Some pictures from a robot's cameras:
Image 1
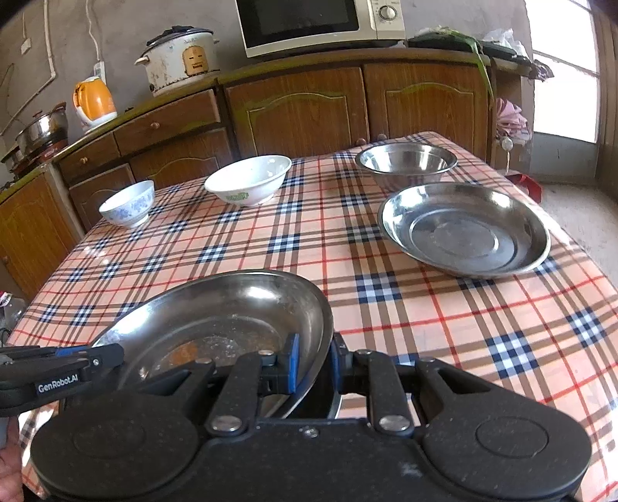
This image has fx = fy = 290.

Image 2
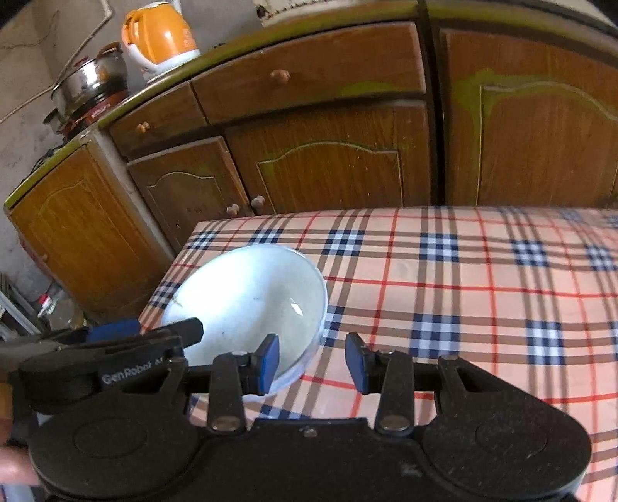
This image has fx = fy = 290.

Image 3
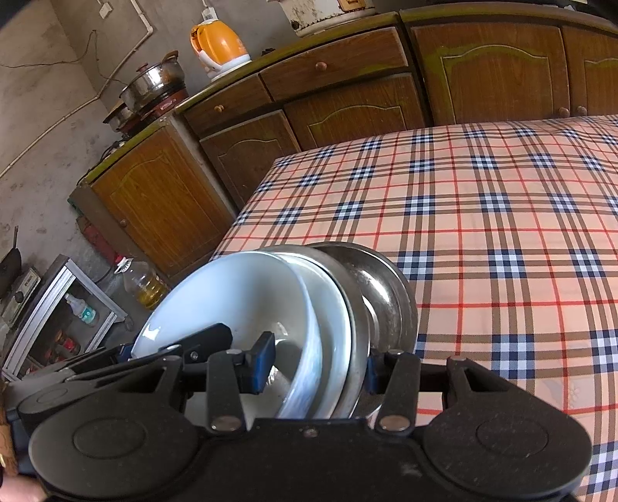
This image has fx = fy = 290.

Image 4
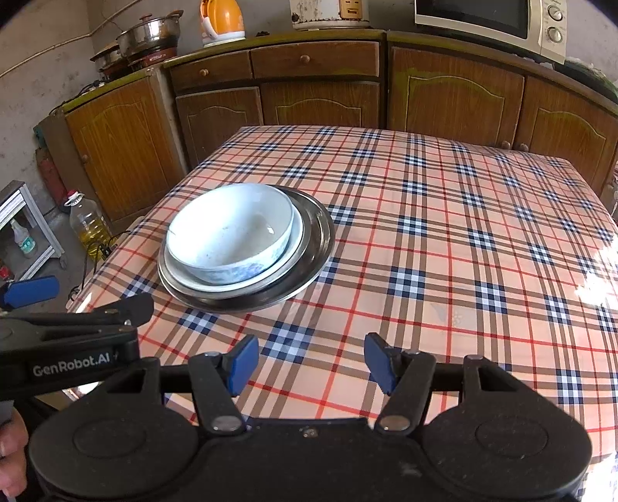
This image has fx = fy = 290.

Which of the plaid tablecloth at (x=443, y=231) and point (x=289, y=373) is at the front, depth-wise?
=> point (x=289, y=373)
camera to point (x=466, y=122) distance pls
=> about 0.620 m
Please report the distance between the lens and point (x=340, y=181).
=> about 0.448 m
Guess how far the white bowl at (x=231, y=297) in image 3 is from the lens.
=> about 0.165 m
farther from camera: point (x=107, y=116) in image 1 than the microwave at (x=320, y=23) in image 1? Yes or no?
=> yes
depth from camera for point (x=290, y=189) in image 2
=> about 0.540 m
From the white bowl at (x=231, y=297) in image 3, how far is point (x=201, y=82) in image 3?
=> about 1.314 m
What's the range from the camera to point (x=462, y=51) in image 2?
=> about 0.251 m
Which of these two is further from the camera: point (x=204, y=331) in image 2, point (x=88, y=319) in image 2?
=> point (x=88, y=319) in image 2
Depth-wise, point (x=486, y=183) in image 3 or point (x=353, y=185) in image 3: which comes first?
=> point (x=486, y=183) in image 3
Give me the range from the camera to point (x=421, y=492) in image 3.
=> about 0.037 m
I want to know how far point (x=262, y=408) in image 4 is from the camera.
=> about 0.218 m
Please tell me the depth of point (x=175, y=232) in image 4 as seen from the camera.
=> about 0.274 m
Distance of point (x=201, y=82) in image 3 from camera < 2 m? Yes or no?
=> yes
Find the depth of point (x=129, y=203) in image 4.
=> about 1.037 m
